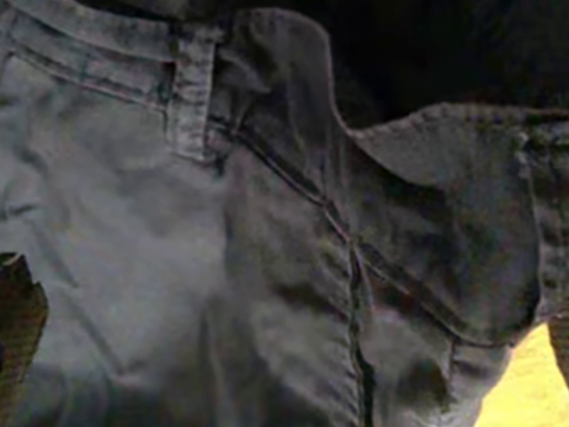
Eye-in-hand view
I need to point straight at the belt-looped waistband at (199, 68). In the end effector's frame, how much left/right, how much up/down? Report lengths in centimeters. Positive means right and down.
-2.8, -2.7
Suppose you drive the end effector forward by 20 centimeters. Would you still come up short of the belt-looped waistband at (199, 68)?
nope
